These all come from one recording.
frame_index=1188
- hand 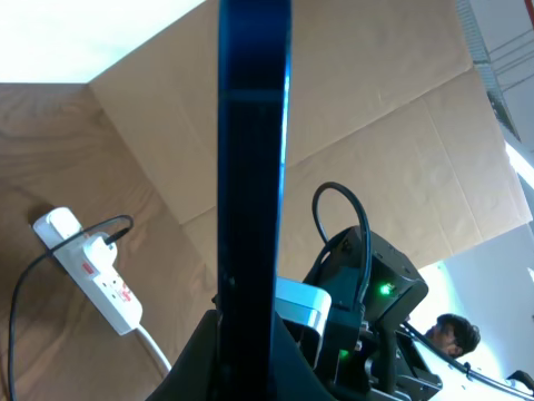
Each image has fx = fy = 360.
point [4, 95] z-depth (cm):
53.9
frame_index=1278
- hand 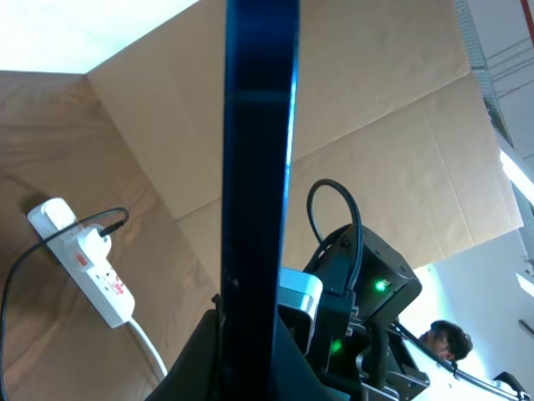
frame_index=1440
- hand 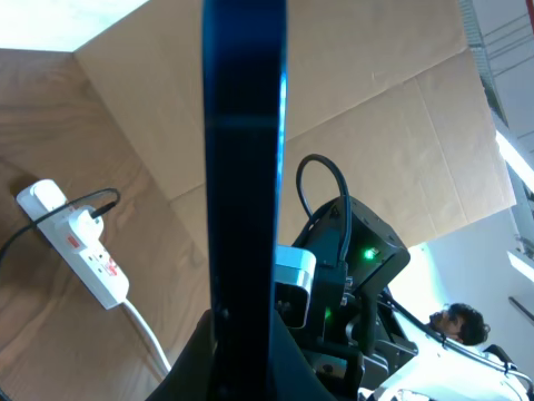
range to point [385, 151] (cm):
88.7
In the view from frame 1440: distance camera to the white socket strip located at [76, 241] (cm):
46.1
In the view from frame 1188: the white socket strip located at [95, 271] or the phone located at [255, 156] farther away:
white socket strip
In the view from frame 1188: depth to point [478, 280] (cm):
393.2
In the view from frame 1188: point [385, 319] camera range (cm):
27.8
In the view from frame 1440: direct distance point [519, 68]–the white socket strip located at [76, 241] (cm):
402.8
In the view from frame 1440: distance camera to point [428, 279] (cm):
408.9
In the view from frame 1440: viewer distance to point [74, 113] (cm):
69.2
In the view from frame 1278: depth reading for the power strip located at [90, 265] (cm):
47.5
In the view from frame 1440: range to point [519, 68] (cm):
335.8
